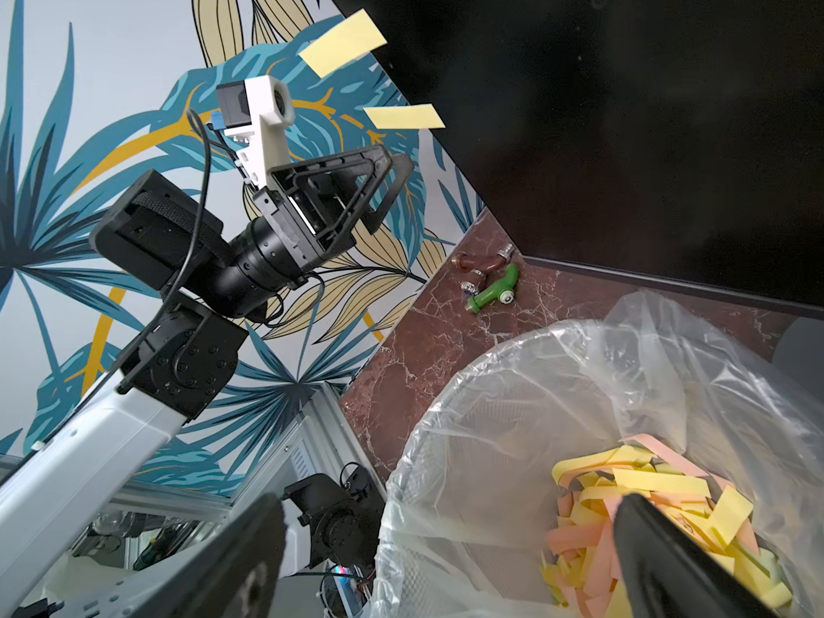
Euclidean distance to the yellow sticky note at pixel (419, 116) from fingertips (centimetres):
23.6
